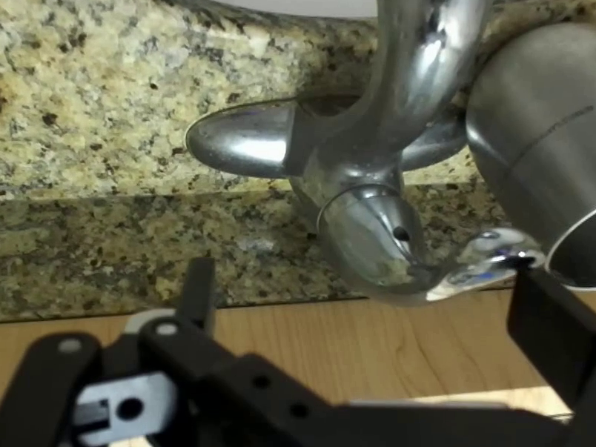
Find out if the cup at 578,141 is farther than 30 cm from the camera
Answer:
no
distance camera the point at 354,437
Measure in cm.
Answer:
Its depth is about 7.7 cm.
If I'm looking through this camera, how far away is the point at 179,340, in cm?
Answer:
Estimated at 10.9 cm.
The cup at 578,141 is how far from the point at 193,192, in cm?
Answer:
About 20.6 cm, straight-line.
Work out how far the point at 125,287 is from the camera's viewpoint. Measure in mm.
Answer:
285 mm.
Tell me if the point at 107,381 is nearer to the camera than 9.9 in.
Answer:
yes
